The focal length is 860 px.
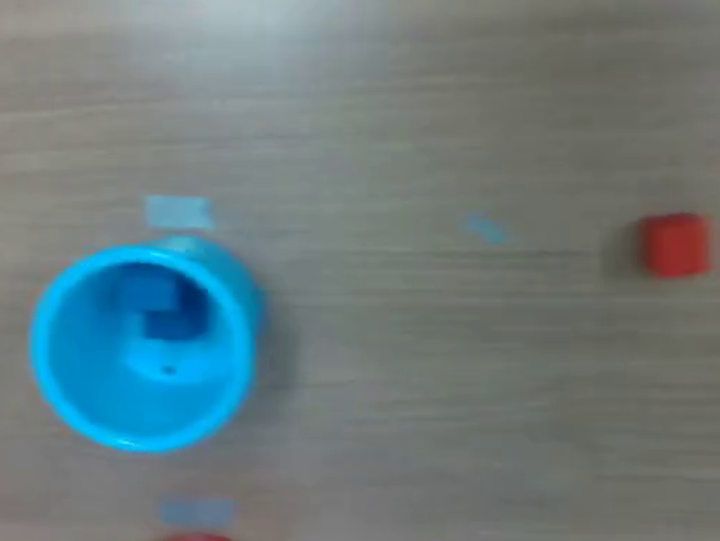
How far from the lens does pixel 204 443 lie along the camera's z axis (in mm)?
486

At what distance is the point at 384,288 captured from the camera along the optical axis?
0.456 meters

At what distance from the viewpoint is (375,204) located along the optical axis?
444 mm

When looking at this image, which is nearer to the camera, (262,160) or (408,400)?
(262,160)

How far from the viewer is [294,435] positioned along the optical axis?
0.482 metres

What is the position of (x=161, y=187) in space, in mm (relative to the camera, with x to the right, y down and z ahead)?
(-102, -43, 448)

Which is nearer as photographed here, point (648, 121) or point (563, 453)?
point (648, 121)

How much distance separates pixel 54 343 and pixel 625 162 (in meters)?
0.290

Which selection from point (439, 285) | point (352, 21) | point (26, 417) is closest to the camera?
point (352, 21)

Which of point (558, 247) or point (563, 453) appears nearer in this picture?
point (558, 247)

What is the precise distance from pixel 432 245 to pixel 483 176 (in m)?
0.044

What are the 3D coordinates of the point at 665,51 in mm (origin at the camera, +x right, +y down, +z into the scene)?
(146, -104, 418)

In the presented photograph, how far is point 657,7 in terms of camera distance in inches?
16.25

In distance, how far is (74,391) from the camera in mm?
415

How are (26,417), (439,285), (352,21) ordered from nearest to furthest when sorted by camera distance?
1. (352,21)
2. (439,285)
3. (26,417)

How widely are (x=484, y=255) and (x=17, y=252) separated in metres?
0.245

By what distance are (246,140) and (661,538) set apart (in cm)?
31.8

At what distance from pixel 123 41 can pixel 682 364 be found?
33.0 centimetres

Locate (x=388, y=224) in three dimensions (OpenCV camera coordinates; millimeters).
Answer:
(15, -24, 447)

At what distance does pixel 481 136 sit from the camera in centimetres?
43.3

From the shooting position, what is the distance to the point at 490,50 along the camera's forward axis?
42.1 cm

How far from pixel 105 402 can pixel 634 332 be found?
27.4 centimetres

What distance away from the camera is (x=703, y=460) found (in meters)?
0.474
